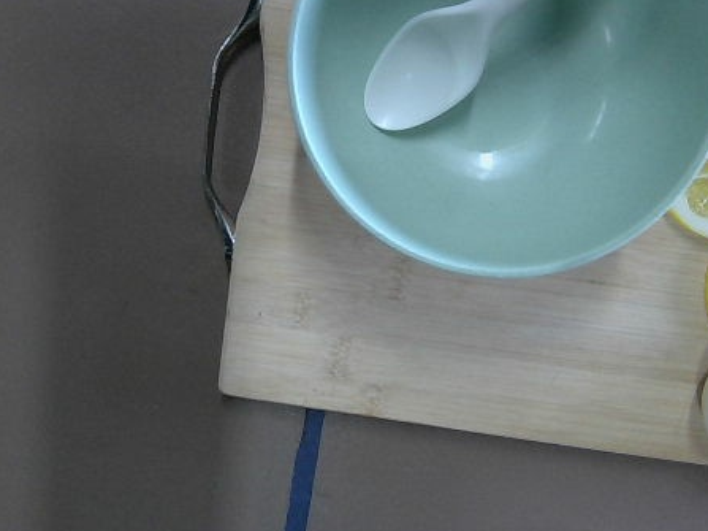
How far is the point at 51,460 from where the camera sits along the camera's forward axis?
34.0cm

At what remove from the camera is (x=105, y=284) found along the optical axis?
326 mm

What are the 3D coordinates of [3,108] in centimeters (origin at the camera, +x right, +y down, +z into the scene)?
(-15.3, -6.9, 31.3)

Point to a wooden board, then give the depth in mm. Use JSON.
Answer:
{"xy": [452, 351], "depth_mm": 316}

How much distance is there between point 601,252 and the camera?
0.758ft

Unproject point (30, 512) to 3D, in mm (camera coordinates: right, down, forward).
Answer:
(-152, 116, 344)

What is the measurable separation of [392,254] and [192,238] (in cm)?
8.9

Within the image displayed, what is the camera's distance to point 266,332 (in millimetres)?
315

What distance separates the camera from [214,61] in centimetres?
30.5

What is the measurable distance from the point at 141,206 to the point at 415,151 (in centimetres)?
12.6

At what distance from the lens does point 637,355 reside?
12.47 inches

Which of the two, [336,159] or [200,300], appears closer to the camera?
[336,159]

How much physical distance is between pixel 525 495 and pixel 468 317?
0.090 meters

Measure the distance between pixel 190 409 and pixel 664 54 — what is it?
24.2 cm

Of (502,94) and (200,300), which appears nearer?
(502,94)

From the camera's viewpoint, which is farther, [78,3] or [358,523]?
[358,523]

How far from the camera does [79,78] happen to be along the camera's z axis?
0.311 metres

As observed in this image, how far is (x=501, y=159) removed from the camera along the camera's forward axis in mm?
279

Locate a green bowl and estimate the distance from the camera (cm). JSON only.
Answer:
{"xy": [563, 160], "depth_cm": 26.9}
